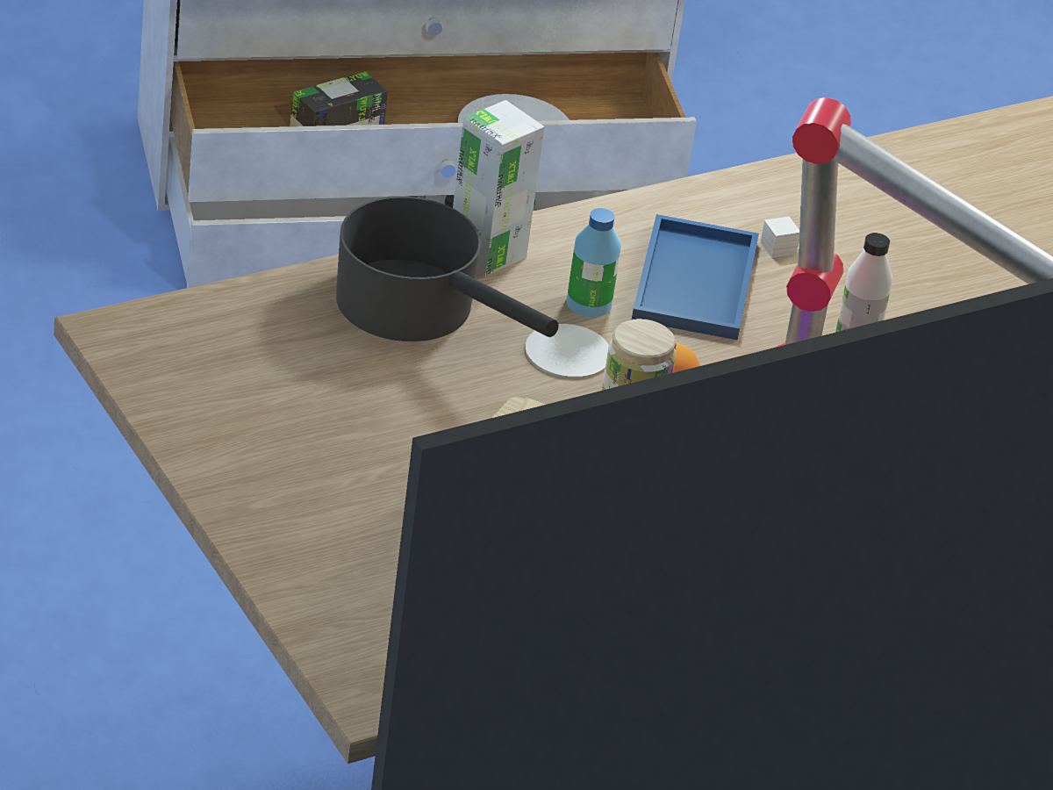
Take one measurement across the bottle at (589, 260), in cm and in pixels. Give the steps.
Physical span ≈ 5.6 cm
Opposite edges: (572, 258), (618, 265)
Span in the image = √((618 - 572)² + (265 - 258)²) = 47 px
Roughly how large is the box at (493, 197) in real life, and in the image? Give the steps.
Physical span ≈ 21.6 cm
Opposite edges: (483, 273), (506, 101)
Span in the image = √((506 - 483)² + (273 - 101)²) = 174 px
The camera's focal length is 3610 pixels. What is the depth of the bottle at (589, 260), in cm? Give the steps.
Distance from the camera = focal length · physical span / span in the image = 3610 · 5.6 / 47 = 430.1 cm
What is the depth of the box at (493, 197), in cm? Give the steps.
Distance from the camera = focal length · physical span / span in the image = 3610 · 21.6 / 174 = 448.1 cm
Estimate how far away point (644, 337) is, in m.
4.139
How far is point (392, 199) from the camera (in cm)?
438.8
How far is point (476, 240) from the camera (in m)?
4.352
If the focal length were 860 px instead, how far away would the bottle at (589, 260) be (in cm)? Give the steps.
Distance from the camera = focal length · physical span / span in the image = 860 · 5.6 / 47 = 102.5 cm
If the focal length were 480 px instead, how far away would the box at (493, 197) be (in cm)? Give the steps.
Distance from the camera = focal length · physical span / span in the image = 480 · 21.6 / 174 = 59.6 cm
